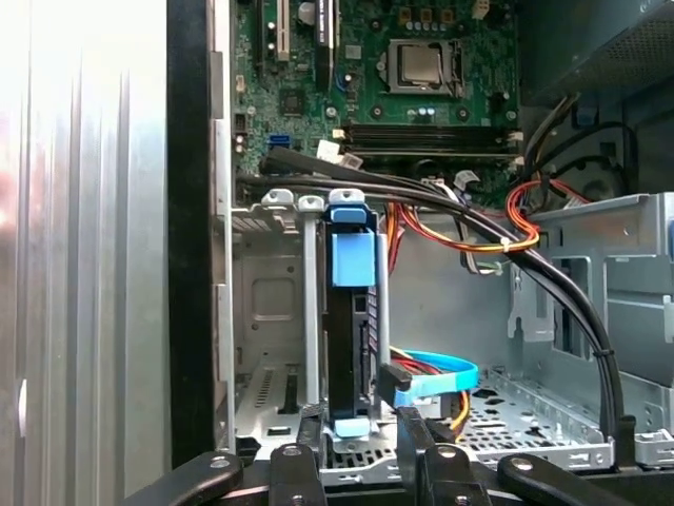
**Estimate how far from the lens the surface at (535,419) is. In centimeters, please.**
26.7

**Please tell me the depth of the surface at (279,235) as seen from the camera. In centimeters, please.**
35.4

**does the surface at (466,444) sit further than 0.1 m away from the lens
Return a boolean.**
True

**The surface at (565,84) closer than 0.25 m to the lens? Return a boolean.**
False

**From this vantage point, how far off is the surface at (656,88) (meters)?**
0.336

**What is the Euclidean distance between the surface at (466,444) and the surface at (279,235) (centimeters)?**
21.2

